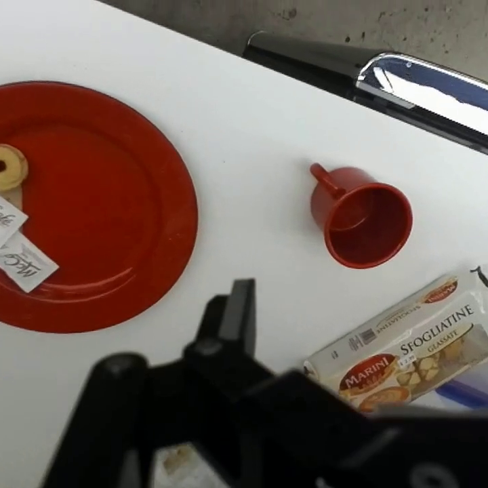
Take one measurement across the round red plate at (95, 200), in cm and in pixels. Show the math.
Actual size ≈ 25.6 cm
Edges: (45, 331), (57, 83)
Size in pixels = √((57 − 45)² + (331 − 83)²) = 248 px
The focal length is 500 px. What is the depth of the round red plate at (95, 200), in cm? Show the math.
Depth = focal length × actual size ÷ size in pixels = 500 × 25.6 ÷ 248 = 51.6 cm
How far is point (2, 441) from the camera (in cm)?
58.6
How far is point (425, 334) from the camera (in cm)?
61.4
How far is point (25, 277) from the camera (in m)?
0.51
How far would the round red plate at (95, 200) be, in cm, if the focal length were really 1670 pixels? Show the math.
Depth = focal length × actual size ÷ size in pixels = 1670 × 25.6 ÷ 248 = 172.4 cm
